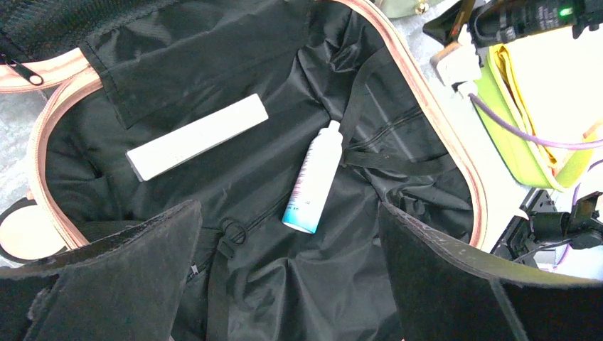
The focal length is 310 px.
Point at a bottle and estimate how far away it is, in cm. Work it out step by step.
Position in the image: (321, 163)
Edges: (301, 170), (332, 181)
Apparent size = √((332 - 301)² + (181 - 170)²) = 33 px
Actual size ≈ 4.4 cm
Distance from the camera = focal length · actual size / apparent size = 310 · 4.4 / 33 = 41.3 cm
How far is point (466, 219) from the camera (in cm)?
43.6
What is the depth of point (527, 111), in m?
0.552
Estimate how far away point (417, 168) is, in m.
0.456
